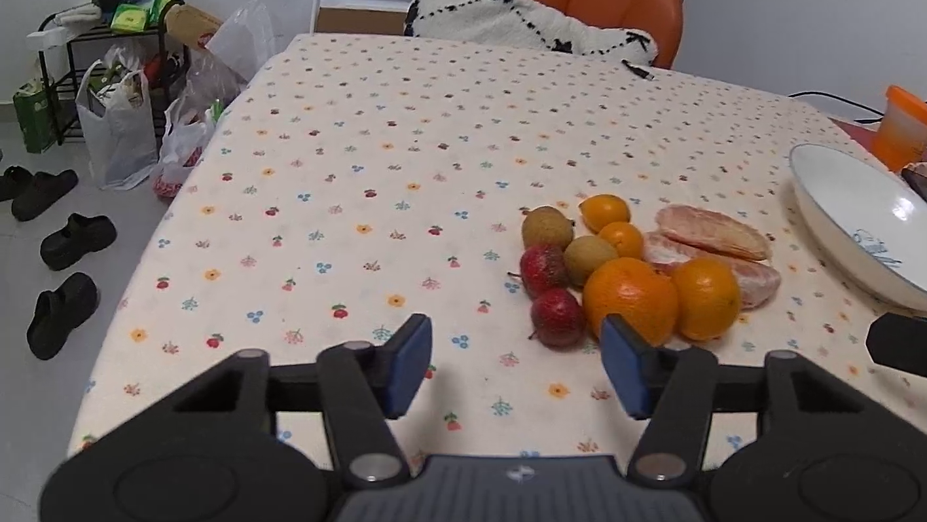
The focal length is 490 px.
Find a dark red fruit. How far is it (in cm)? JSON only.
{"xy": [558, 316], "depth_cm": 19.7}
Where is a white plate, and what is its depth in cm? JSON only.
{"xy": [885, 236], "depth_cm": 34.8}
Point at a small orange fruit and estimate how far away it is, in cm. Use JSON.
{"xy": [598, 210], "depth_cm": 27.2}
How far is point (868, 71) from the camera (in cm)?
97.4
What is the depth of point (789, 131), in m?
0.52
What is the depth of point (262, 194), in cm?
24.6
